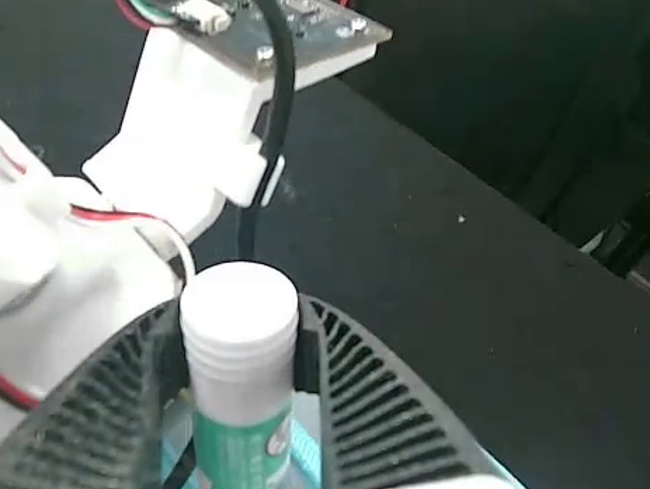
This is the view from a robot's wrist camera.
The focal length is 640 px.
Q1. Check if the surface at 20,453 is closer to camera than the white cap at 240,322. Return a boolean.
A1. True

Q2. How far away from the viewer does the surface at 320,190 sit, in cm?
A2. 46.2 centimetres.

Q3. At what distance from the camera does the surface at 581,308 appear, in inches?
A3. 17.4 inches.

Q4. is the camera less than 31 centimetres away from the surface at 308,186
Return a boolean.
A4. False

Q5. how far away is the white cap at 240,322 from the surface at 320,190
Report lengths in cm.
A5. 35.2 centimetres.

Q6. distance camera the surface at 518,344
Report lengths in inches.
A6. 16.1 inches.

